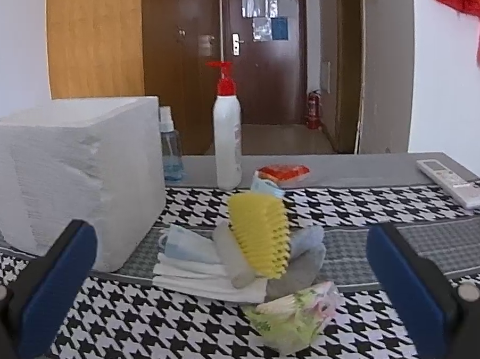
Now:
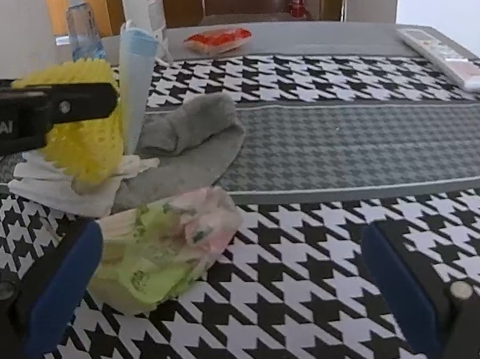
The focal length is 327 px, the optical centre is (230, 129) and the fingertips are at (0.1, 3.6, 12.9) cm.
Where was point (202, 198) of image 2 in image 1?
[327, 287]
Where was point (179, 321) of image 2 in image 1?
[314, 355]
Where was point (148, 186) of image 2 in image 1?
[279, 283]
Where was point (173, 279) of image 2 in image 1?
[311, 332]
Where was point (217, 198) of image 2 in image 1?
[332, 288]
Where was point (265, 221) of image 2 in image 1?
[349, 301]
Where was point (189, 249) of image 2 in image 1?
[318, 316]
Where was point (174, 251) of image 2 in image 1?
[311, 317]
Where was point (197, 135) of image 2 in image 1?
[299, 251]
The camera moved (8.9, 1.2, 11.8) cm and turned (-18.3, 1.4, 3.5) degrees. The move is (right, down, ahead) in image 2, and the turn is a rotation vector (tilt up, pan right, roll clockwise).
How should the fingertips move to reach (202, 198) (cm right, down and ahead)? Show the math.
In image 1: (327, 287)
Lens distortion: too large to triangulate
Depth ≈ 14.3 cm
Right of the camera = (x - centre x) × depth / focal length = (202 - 230) × 14.3 / 327 = -1.2 cm
Down from the camera = (y - centre y) × depth / focal length = (198 - 129) × 14.3 / 327 = 3.0 cm
Offset = (right, down, depth) - fingertips = (-1.2, 3.0, 14.3) - (0.1, 3.6, 12.9) = (-1.3, -0.6, 1.4) cm
Would the fingertips close on that exact spot? maybe
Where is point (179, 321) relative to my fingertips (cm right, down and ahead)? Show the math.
In image 1: (314, 355)
Lens distortion: too large to triangulate
Depth ≈ 12.5 cm
Right of the camera ≈ -2.3 cm
Down from the camera ≈ 8.5 cm
Offset = (right, down, depth) - fingertips = (-2.3, 8.5, 12.5) - (0.1, 3.6, 12.9) = (-2.4, 4.9, -0.4) cm
Would the fingertips close on that exact spot? no
